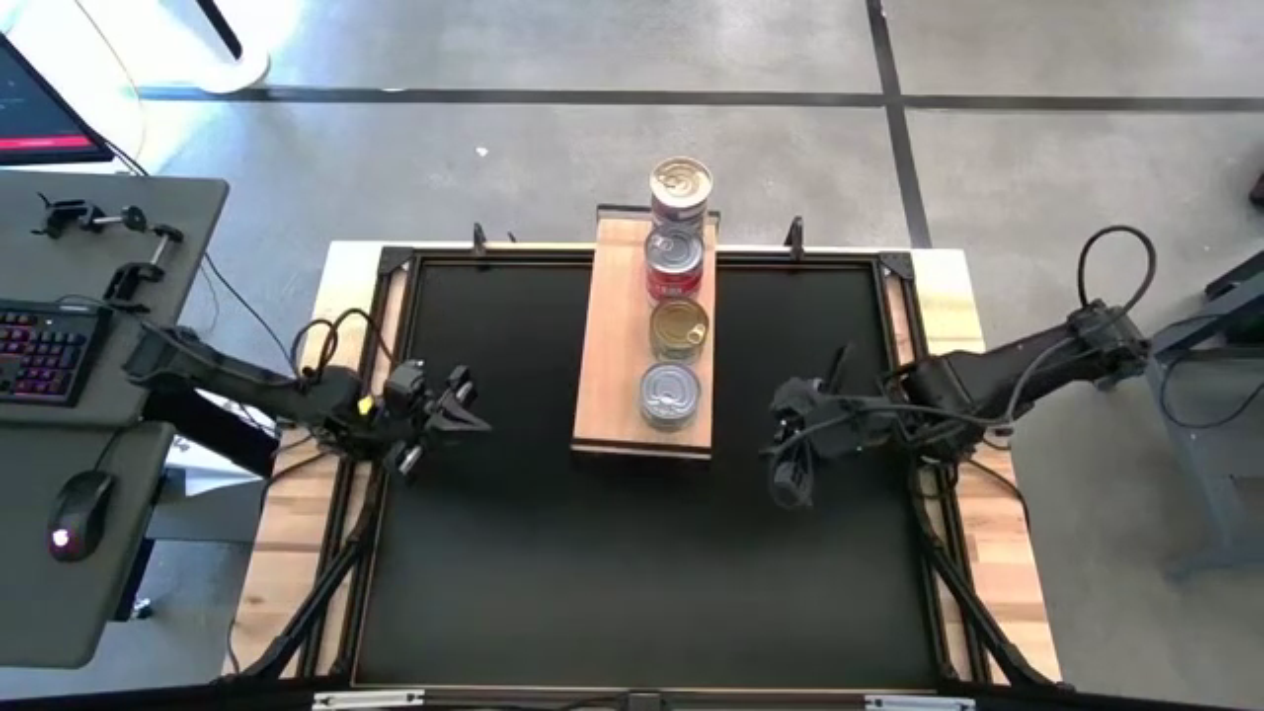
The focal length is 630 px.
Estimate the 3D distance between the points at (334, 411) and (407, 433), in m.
0.089
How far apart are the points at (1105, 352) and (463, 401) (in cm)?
76.4
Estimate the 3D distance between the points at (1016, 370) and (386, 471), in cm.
70.0
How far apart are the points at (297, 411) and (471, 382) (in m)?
0.226
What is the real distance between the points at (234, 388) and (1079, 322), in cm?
100.2
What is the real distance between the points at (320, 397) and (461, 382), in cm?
18.0
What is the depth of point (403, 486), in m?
0.750
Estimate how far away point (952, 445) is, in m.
0.886
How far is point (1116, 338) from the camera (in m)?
0.646
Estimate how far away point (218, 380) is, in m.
0.808
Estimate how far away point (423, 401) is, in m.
0.806
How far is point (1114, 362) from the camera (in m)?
0.677
